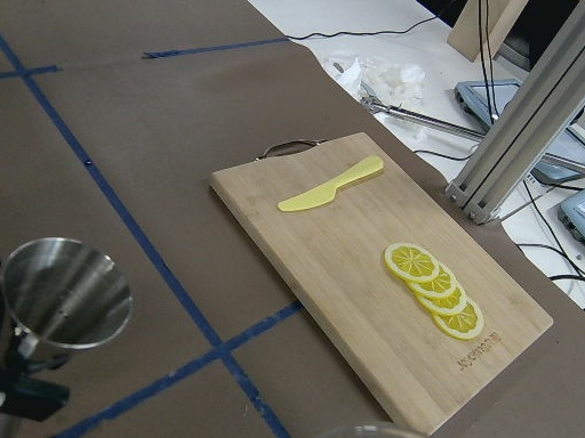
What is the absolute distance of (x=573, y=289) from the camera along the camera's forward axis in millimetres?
786

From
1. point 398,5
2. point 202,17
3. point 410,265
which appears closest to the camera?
point 410,265

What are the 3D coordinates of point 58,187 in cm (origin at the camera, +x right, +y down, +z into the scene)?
(-22.2, -3.0, 51.5)

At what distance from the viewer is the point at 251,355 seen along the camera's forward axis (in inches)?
17.84

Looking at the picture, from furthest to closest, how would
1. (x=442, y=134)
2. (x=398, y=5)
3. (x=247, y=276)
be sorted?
(x=398, y=5)
(x=442, y=134)
(x=247, y=276)

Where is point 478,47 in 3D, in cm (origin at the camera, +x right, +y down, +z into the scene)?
(44.3, -41.1, 123.7)

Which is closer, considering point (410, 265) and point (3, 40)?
point (410, 265)

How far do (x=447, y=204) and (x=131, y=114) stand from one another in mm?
395

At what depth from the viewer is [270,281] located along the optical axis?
0.512 meters

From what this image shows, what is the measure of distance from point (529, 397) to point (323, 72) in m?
0.531

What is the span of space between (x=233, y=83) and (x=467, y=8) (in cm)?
77.7

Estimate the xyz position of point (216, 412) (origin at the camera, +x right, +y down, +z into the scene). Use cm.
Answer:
(-5.8, 14.9, 41.3)

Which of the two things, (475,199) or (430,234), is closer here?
(430,234)

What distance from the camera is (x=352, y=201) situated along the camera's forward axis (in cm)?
59.7

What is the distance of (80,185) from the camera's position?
1.722 feet

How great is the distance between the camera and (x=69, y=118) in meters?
0.583

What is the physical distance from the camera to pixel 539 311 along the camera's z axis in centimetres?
56.3

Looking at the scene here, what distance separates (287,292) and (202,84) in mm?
328

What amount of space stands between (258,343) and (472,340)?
21.1 cm

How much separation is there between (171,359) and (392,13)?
113.8cm

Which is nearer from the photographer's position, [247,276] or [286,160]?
[247,276]

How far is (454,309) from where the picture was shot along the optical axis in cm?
51.7

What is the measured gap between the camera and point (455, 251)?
591 mm
